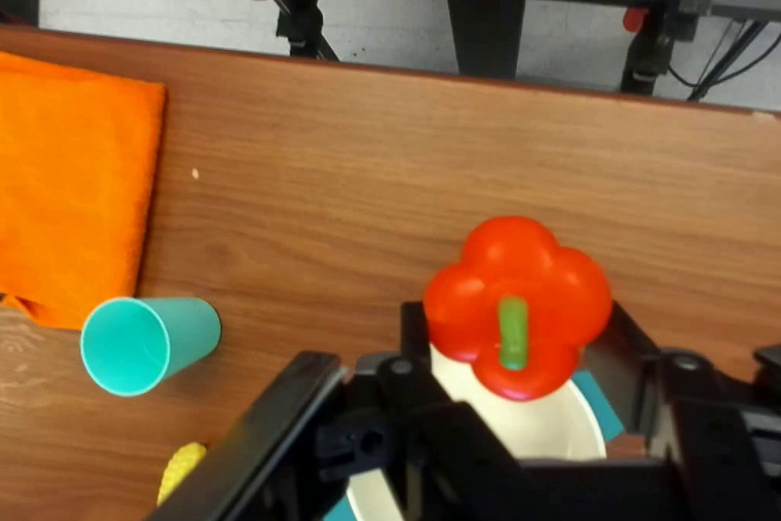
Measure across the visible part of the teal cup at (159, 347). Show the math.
Real size ≈ 7.4 cm
Opposite edges: (80, 347), (215, 347)
Size in pixels = 215 - 80 = 135 px
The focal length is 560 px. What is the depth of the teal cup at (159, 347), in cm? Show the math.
Depth = focal length * real size / size in pixels = 560 * 7.4 / 135 = 30.7 cm
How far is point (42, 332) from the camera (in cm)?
37.9
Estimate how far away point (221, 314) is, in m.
0.36
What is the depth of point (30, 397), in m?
0.38
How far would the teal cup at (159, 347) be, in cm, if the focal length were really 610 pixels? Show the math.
Depth = focal length * real size / size in pixels = 610 * 7.4 / 135 = 33.4 cm
